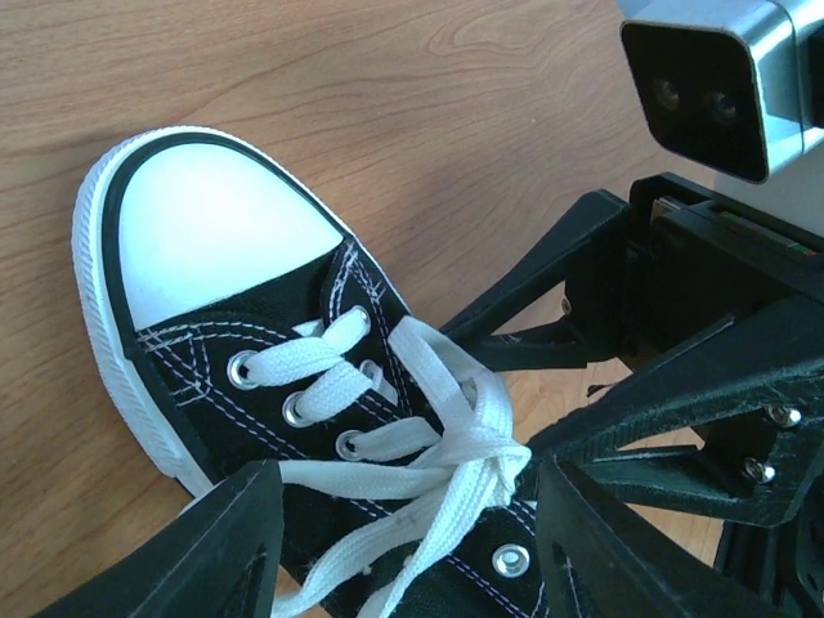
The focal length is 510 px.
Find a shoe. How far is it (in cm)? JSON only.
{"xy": [252, 337], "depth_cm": 12.3}
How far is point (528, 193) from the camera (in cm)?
28.9
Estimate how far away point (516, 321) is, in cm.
24.6
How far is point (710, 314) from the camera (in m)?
0.15
